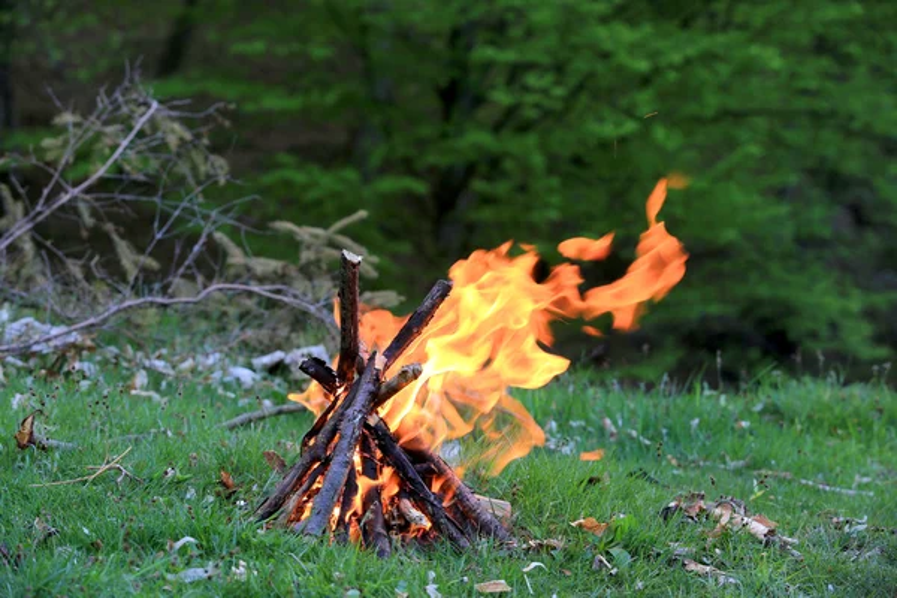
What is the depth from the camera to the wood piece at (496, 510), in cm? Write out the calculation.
Opposite edges: (475, 495), (510, 522)
Actual size across the view ≈ 16.6 cm
Size in pixels = √((510 - 475)² + (522 - 495)²) = 44 px
Focal length ≈ 2110 px
Distance = focal length × actual size / size in pixels = 2110 × 16.6 / 44 = 796.0 cm
